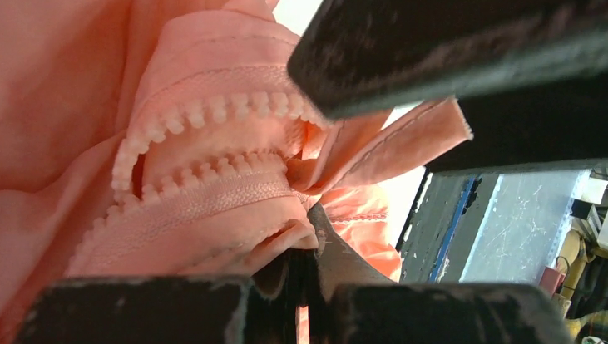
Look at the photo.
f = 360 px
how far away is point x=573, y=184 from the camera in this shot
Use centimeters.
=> roughly 54.4 cm
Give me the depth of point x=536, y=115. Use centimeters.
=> roughly 8.4 cm
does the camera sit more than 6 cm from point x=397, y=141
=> yes
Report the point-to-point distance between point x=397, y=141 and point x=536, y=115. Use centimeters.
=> roughly 3.3 cm
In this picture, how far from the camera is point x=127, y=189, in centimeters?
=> roughly 8.0 cm
